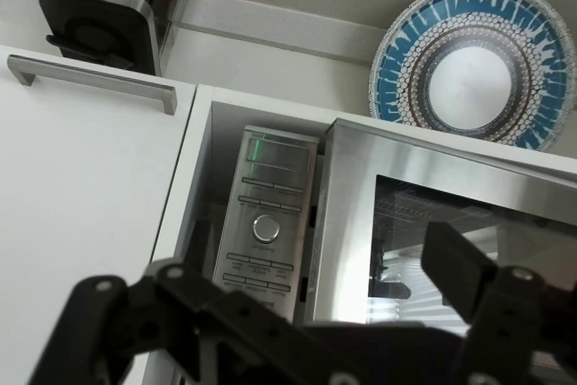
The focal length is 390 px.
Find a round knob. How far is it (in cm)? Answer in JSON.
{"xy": [265, 229], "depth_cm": 39.4}
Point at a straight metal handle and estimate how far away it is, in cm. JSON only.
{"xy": [94, 83], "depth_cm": 39.9}
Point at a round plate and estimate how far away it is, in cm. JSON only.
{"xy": [473, 85], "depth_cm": 77.3}
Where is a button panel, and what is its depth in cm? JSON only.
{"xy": [267, 176], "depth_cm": 41.7}
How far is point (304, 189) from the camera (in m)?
0.41
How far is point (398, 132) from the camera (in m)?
0.43
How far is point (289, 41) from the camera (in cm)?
87.2
